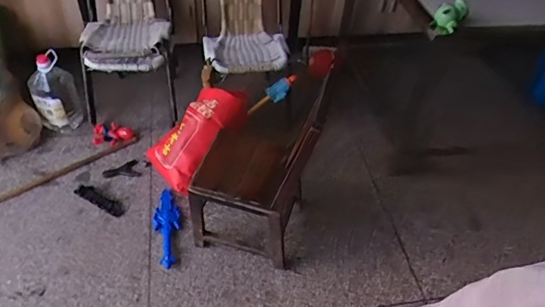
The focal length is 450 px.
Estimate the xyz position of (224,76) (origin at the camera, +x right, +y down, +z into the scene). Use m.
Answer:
(-0.197, -0.316, 1.853)

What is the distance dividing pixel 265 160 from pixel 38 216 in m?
0.854

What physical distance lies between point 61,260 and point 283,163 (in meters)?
0.822

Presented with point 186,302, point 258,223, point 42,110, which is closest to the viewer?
point 186,302

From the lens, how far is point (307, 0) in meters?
2.240

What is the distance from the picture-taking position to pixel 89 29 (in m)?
1.846

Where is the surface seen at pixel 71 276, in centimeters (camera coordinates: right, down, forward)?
(-66.0, 40.4, 149.0)

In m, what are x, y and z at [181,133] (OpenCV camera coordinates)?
(-0.334, -0.074, 1.669)

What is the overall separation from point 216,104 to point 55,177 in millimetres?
728

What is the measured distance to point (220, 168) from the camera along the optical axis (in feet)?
5.257

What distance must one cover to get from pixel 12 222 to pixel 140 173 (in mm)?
481

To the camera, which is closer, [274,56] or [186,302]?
[186,302]

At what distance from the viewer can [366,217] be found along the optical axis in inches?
69.01

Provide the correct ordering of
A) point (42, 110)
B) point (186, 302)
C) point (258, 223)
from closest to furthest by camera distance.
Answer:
point (186, 302) < point (258, 223) < point (42, 110)

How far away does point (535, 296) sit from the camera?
0.756ft

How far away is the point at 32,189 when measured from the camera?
5.726 feet

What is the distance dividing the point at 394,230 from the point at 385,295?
30.3cm

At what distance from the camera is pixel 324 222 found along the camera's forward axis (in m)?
1.693

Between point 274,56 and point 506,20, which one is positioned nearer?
point 506,20

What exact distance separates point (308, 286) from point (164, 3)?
127.8cm

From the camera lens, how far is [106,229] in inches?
63.86

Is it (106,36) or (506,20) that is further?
(106,36)

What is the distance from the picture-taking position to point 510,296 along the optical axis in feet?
0.790
